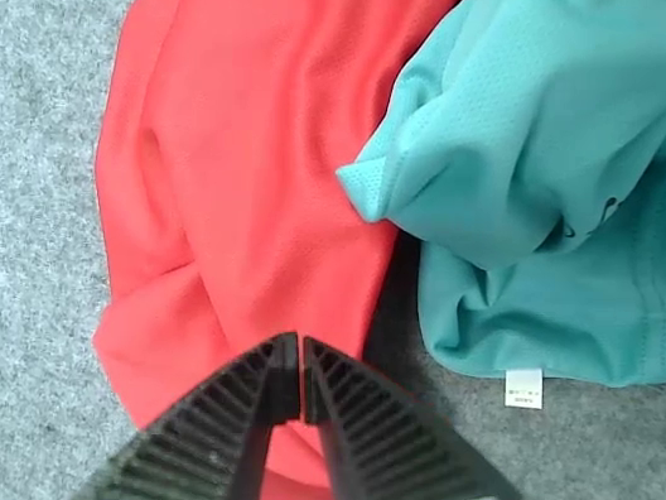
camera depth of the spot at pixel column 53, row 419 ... 0.288 meters
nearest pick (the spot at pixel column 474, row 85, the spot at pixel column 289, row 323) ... the spot at pixel column 474, row 85
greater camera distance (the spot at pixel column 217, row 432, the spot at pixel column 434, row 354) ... the spot at pixel column 434, row 354
